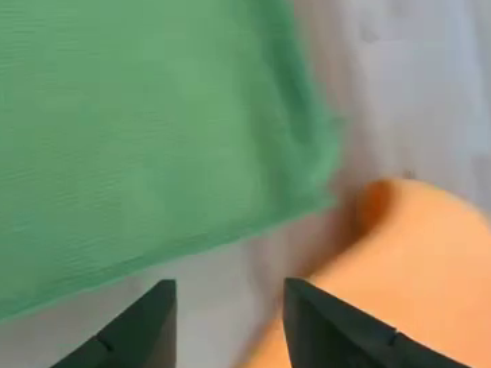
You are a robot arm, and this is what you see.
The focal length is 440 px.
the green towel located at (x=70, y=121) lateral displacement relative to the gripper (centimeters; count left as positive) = 5
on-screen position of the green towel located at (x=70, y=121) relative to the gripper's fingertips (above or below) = above
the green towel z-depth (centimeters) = 15
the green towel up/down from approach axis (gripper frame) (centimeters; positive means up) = 3
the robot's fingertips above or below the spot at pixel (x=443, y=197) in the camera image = below
